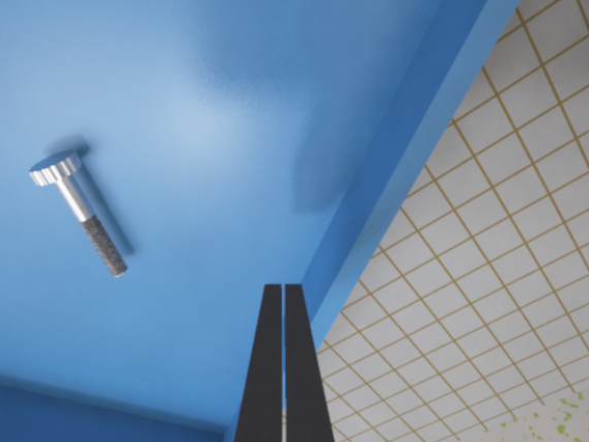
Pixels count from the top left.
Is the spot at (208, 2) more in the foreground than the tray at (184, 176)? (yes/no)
yes

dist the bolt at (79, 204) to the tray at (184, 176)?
approximately 33 millimeters

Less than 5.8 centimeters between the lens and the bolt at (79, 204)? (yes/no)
no

